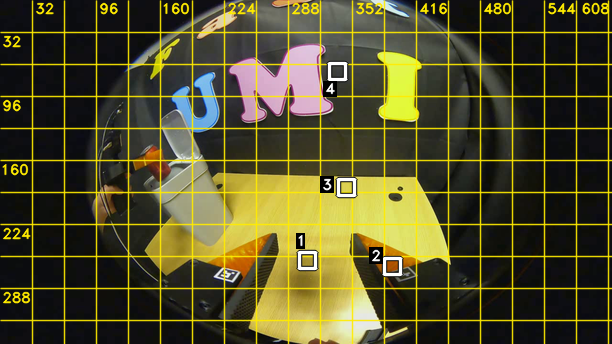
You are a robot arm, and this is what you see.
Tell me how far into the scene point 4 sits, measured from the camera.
Roughly 36.7 cm.
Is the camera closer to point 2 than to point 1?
Yes.
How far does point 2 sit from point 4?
Roughly 53.2 cm.
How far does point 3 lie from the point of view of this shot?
Roughly 61.7 cm.
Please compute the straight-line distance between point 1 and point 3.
Roughly 36.8 cm.
